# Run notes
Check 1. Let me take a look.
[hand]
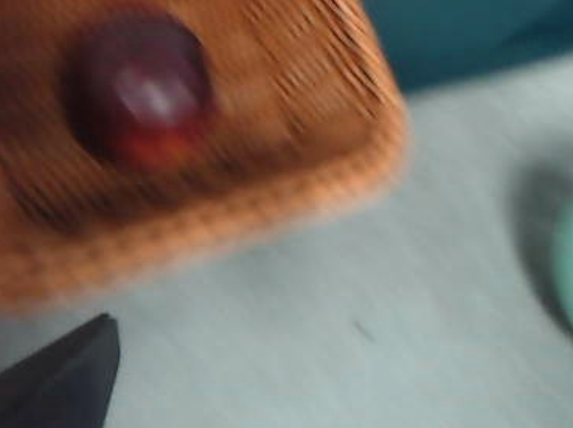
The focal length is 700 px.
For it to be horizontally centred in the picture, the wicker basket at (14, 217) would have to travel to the right.
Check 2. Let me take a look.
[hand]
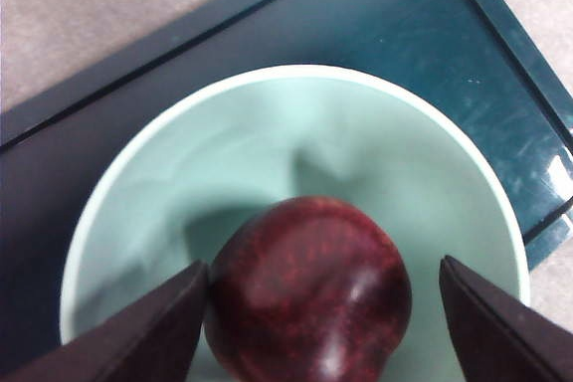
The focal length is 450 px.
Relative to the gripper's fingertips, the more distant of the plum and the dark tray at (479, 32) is the dark tray.
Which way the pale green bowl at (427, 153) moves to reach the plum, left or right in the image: left.
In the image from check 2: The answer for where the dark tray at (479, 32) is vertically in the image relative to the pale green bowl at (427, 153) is up.
